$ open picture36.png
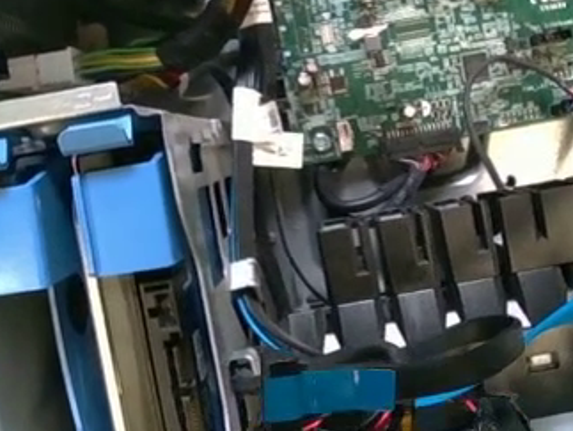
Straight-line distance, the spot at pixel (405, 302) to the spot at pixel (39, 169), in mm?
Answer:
123 mm
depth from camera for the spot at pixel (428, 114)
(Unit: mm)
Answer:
305 mm
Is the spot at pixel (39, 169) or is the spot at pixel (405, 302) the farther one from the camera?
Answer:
the spot at pixel (405, 302)
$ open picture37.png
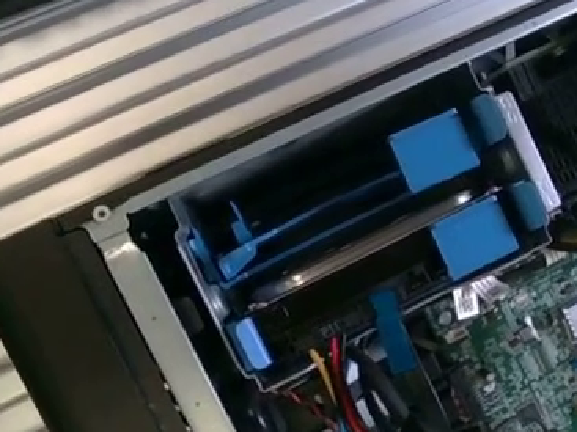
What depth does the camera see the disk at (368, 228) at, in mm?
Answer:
217 mm
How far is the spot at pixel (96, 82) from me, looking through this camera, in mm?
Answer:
365 mm
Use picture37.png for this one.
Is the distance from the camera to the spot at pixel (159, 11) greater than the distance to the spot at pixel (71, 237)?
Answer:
yes
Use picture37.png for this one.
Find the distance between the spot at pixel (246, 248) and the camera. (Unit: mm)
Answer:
210 mm
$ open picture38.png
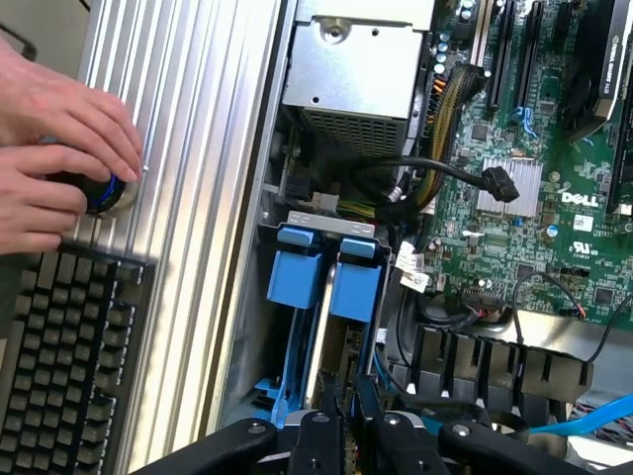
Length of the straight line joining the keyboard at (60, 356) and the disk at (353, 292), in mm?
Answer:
311 mm
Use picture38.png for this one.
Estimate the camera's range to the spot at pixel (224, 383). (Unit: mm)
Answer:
188 mm
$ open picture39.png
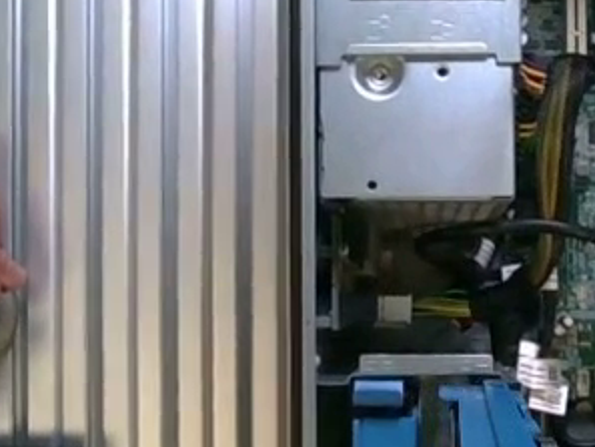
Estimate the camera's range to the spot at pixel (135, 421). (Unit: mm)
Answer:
436 mm
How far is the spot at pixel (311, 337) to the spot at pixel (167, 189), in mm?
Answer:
215 mm
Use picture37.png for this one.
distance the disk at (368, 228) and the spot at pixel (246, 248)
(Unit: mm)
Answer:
43 mm
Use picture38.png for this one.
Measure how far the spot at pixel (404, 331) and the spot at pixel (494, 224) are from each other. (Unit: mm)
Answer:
114 mm
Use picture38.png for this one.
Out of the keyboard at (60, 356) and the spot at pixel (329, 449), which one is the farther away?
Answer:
the keyboard at (60, 356)
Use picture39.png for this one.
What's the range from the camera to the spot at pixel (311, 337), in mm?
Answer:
252 mm
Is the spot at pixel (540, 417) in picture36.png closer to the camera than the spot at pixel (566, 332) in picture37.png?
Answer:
yes
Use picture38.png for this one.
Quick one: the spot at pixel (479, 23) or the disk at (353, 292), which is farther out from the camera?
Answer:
the spot at pixel (479, 23)
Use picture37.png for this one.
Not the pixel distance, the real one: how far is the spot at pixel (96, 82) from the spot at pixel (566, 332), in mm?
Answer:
302 mm
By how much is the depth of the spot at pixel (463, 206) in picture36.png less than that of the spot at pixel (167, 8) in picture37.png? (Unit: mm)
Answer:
134 mm
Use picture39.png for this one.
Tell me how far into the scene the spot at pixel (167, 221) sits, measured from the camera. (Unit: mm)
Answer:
444 mm
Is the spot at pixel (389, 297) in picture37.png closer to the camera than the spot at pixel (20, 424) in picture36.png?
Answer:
yes
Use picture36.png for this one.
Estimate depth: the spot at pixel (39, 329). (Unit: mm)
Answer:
238 mm
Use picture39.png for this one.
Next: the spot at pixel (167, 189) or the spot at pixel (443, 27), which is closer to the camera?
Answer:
the spot at pixel (443, 27)
